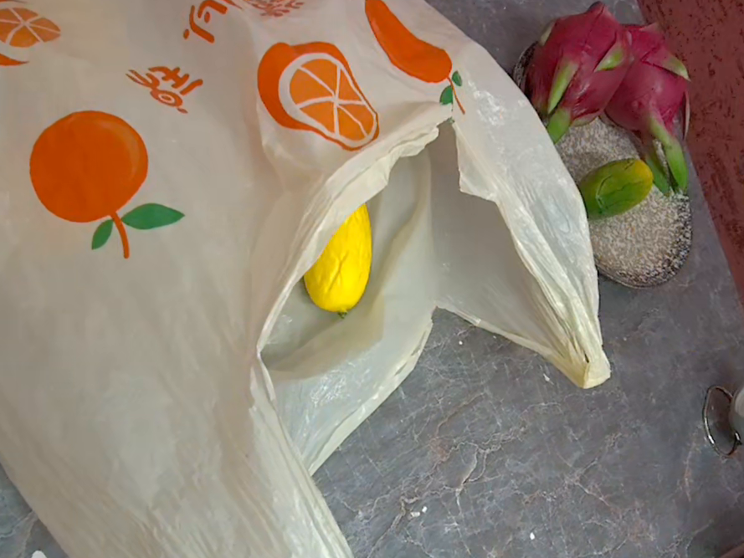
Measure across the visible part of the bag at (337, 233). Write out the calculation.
Physical size ≈ 31.5 cm
Edge pixels: (3, 464), (526, 103)
Size in pixels = √((526 - 3)² + (464 - 103)²) = 635 px
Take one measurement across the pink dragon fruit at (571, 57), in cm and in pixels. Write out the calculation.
Physical size ≈ 8.8 cm
Edge pixels: (551, 25), (603, 109)
Size in pixels = √((603 - 551)² + (109 - 25)²) = 99 px
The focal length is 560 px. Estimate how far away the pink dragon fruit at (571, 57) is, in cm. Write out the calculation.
Depth = focal length × physical size / size in pixels = 560 × 8.8 / 99 = 49.8 cm
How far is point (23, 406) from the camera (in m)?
0.20
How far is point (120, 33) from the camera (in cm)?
24.4
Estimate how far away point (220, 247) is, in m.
0.21
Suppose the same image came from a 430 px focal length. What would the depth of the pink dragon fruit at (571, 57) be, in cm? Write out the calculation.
Depth = focal length × physical size / size in pixels = 430 × 8.8 / 99 = 38.2 cm
